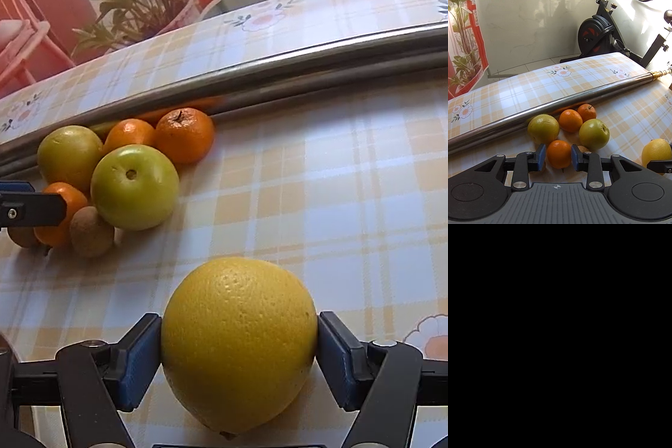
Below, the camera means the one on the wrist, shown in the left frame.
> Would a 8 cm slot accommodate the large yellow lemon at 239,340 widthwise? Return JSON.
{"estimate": true}
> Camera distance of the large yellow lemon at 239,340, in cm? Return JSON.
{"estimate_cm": 11.4}
